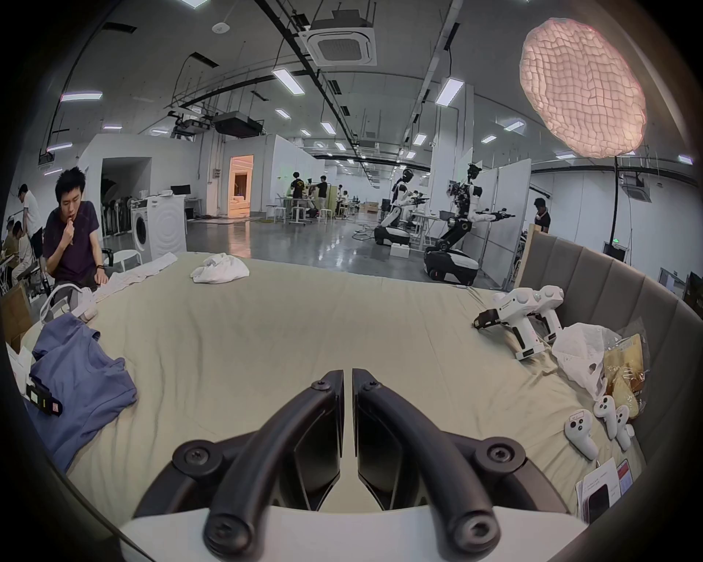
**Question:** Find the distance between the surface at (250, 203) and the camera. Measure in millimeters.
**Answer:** It's 6246 mm away.

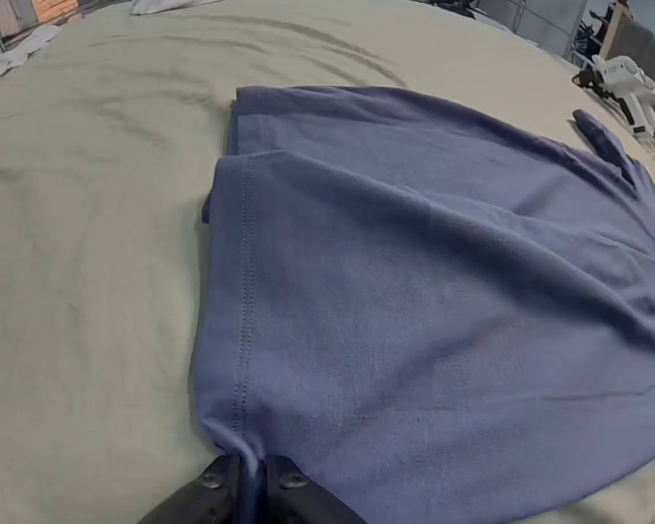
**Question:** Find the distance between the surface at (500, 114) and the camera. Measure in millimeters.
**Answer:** It's 299 mm away.

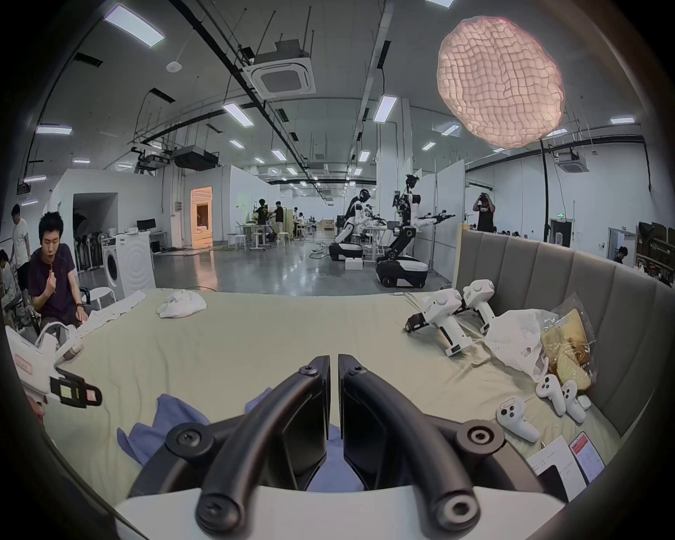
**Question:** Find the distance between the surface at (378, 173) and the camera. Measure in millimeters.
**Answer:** It's 5586 mm away.

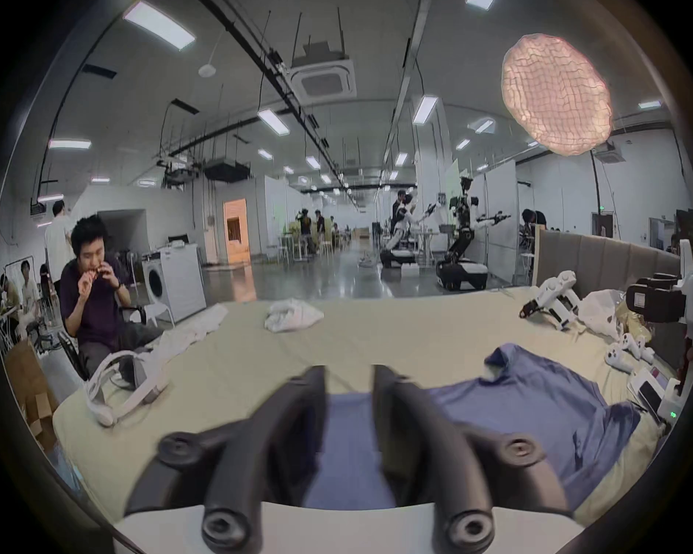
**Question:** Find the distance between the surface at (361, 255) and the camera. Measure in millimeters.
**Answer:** It's 5813 mm away.

